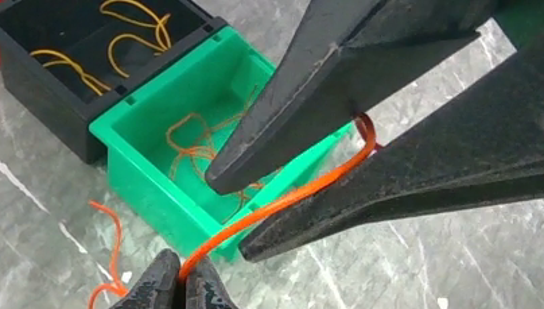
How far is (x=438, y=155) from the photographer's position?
0.319 feet

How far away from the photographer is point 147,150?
17.41 inches

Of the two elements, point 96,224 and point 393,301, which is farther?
point 393,301

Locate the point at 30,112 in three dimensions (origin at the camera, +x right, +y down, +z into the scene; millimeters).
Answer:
(-194, -34, 451)

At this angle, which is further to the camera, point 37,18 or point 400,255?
point 400,255

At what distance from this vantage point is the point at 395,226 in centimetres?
48.7

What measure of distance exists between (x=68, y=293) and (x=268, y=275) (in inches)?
5.75

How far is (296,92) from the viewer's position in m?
0.12

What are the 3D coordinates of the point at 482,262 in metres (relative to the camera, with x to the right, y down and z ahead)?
(0.171, 0.089, 0.490)

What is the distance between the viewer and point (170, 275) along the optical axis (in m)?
0.12

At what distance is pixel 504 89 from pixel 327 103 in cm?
4.2

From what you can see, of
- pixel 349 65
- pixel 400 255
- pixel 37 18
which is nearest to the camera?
pixel 349 65

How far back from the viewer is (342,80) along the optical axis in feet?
0.39

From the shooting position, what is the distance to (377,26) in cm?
10.8

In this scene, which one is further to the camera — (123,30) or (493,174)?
(123,30)

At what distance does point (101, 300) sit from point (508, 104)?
35.3 cm

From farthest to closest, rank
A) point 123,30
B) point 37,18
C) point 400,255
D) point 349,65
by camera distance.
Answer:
point 123,30, point 400,255, point 37,18, point 349,65

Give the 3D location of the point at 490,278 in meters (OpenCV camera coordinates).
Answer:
(0.175, 0.101, 0.483)

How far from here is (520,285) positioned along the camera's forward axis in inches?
19.22

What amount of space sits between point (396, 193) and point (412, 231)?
1.309 ft

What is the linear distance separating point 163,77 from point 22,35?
0.12m

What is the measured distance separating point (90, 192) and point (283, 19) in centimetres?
26.6

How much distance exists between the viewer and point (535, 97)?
0.281ft
